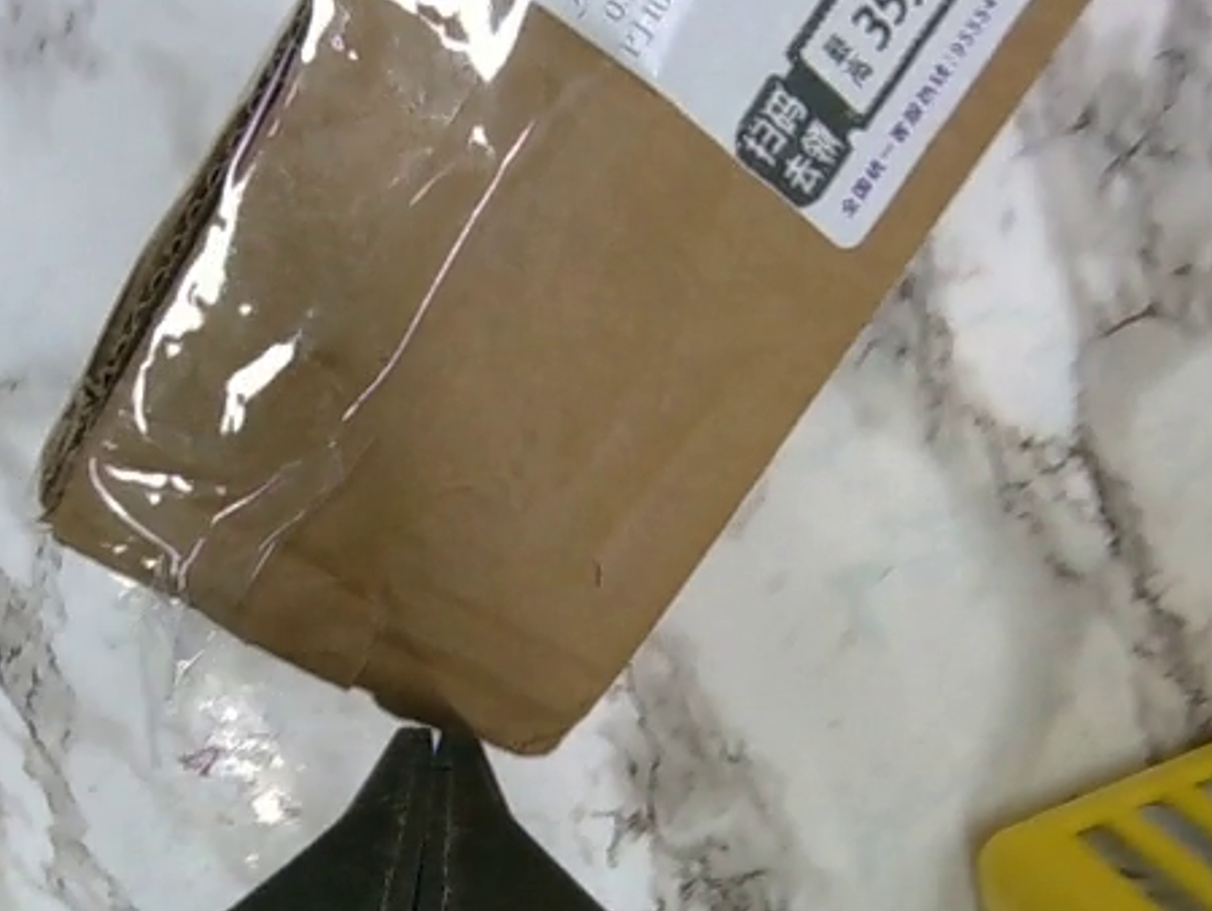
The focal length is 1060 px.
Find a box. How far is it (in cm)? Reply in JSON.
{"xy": [469, 338], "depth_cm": 11.9}
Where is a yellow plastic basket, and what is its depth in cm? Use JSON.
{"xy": [1159, 906], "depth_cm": 20.7}
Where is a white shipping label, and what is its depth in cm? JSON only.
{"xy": [825, 71], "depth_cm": 11.2}
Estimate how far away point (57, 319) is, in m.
0.18
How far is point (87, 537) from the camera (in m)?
0.12
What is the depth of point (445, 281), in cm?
11.6
